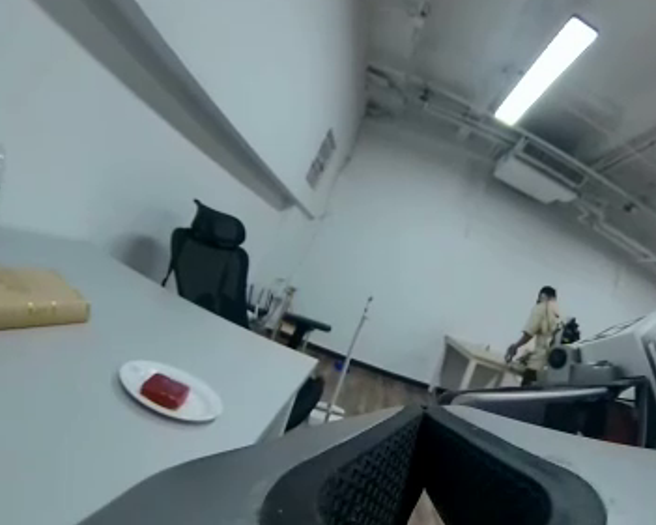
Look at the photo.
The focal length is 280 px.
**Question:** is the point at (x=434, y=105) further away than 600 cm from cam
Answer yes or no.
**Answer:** no

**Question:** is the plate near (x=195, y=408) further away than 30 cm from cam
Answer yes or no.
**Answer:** yes

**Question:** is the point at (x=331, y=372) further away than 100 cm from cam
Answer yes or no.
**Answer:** yes

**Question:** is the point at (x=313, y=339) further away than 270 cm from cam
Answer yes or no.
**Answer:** yes

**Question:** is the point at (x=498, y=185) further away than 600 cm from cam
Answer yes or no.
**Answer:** no

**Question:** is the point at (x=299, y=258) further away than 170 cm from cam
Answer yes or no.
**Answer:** yes

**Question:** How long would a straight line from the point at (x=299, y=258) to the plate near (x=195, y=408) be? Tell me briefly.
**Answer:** I'd say 305 cm.

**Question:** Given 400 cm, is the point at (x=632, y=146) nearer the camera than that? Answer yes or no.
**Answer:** yes

